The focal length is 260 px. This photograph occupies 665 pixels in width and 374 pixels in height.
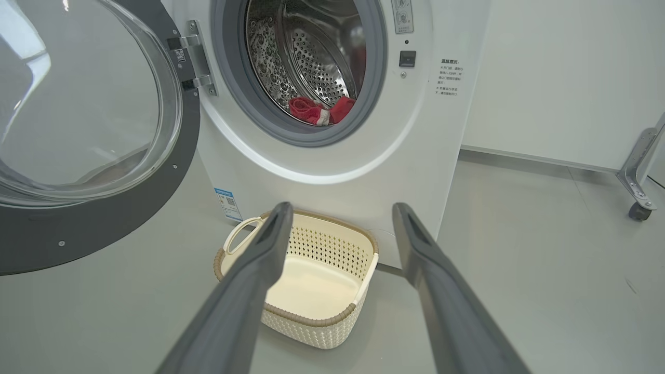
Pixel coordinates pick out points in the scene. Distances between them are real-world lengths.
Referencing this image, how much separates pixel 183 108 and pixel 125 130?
0.313 ft

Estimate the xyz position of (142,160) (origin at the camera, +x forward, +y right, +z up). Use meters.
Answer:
(0.410, -0.307, 0.041)

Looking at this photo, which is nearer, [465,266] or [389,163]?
[389,163]

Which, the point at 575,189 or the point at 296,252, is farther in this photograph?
the point at 575,189

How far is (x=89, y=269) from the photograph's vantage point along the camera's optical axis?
0.626 m

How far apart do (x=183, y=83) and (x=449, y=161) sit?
18.14 inches

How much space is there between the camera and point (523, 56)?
2.342ft

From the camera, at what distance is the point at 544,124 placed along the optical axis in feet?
2.594

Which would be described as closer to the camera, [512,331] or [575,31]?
[512,331]

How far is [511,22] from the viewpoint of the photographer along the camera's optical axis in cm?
68.1

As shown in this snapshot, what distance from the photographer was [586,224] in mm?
673

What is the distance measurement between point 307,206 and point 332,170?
0.369ft

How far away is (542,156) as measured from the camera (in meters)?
0.846

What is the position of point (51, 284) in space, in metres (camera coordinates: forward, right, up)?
(0.592, -0.690, -0.243)

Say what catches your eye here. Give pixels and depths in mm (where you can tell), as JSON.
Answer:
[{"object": "pale skirting strip", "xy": [519, 157], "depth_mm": 884}, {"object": "silver metal frame leg", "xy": [642, 156]}, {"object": "small dark caster", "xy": [635, 212]}, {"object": "white wall", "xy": [560, 78], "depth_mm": 706}]

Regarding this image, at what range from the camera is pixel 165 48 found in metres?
0.405

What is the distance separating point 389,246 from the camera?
20.72 inches

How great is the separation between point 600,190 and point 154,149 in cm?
122.0
